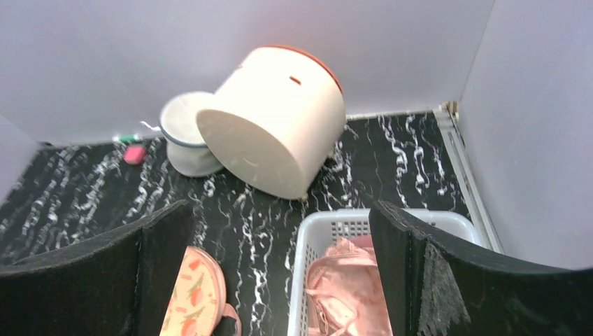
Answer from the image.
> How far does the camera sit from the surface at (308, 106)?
48.9 cm
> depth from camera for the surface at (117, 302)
8.4 cm
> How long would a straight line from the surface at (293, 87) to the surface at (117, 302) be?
44.0 cm
